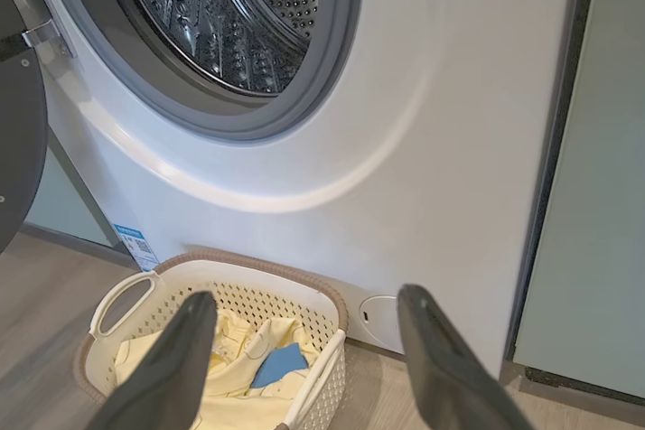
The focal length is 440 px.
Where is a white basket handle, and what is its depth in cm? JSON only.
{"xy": [95, 325], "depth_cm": 51.9}
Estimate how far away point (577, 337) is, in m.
0.392
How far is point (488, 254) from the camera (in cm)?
37.7
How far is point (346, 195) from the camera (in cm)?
40.8
